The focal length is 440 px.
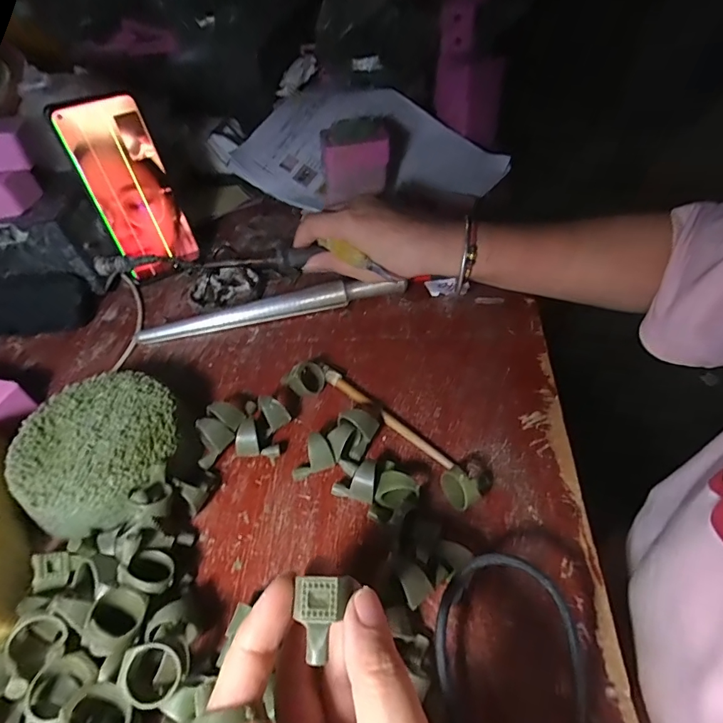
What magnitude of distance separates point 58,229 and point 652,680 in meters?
0.505

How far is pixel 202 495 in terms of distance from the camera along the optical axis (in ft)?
0.909

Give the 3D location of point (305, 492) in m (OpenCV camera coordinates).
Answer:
(-0.037, 0.086, 0.289)

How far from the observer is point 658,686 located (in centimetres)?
21.2

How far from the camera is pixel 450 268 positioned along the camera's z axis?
14.40 inches

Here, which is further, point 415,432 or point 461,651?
point 415,432

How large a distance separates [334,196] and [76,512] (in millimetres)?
403

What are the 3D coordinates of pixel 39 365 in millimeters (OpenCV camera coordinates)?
(-277, 4, 381)

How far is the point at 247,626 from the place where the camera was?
6.40 inches

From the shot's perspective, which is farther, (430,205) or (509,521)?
(430,205)

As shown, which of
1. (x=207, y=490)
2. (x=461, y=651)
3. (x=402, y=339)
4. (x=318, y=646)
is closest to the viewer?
(x=318, y=646)

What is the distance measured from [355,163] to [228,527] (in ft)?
1.270

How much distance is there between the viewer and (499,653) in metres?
0.224

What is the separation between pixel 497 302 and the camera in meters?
0.406

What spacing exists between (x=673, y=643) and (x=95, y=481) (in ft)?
1.010

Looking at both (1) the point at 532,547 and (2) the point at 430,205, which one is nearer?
(1) the point at 532,547

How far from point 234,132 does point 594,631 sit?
649 millimetres

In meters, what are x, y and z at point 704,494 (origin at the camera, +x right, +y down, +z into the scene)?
(0.167, 0.064, 0.215)

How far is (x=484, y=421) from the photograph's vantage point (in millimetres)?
321

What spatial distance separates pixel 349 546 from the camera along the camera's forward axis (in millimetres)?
265

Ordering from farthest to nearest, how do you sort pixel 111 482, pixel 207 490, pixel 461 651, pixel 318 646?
pixel 207 490 → pixel 111 482 → pixel 461 651 → pixel 318 646

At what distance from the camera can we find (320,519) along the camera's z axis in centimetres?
27.7

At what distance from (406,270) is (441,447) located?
0.150 metres
